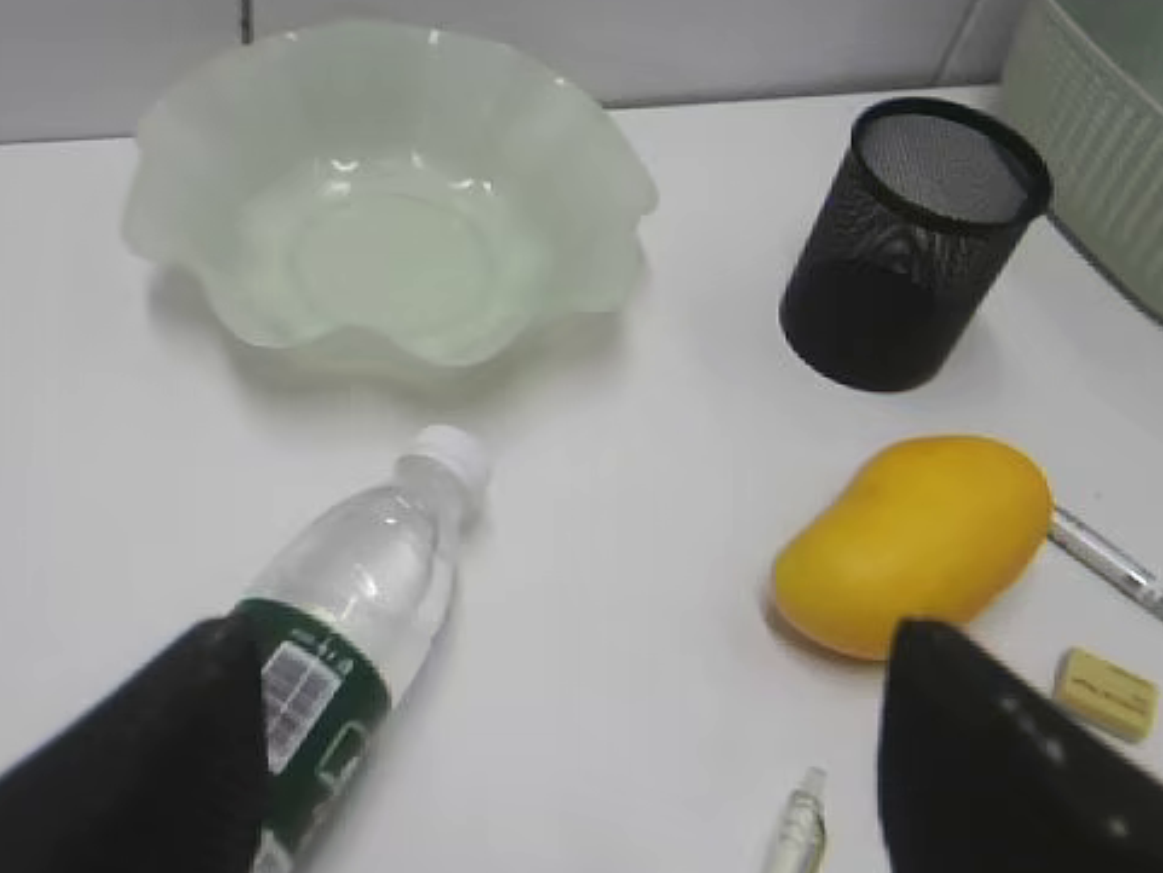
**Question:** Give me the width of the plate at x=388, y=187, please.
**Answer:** 20.7 centimetres

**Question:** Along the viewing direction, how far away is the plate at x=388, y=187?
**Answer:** 55.6 centimetres

